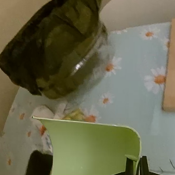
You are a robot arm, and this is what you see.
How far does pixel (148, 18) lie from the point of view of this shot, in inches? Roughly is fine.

17 in

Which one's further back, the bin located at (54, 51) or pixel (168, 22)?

pixel (168, 22)

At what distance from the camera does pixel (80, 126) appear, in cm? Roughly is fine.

13 cm

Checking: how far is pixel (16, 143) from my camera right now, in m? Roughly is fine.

0.47 m

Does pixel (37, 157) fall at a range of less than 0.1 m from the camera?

no

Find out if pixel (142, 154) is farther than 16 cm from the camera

yes

